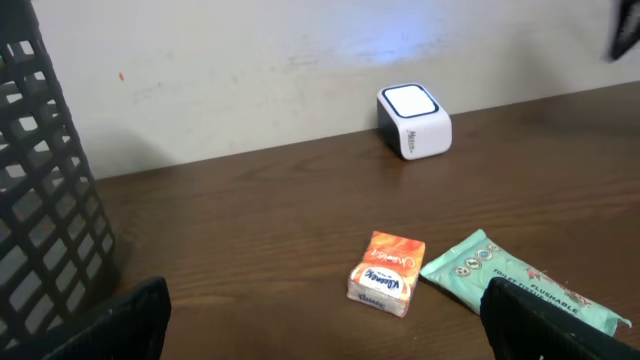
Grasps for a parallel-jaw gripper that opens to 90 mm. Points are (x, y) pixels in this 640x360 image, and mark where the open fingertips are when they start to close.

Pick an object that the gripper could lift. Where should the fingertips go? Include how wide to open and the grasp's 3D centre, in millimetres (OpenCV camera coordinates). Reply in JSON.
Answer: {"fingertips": [[354, 264], [430, 295]], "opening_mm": 80, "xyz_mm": [65, 94, 312]}

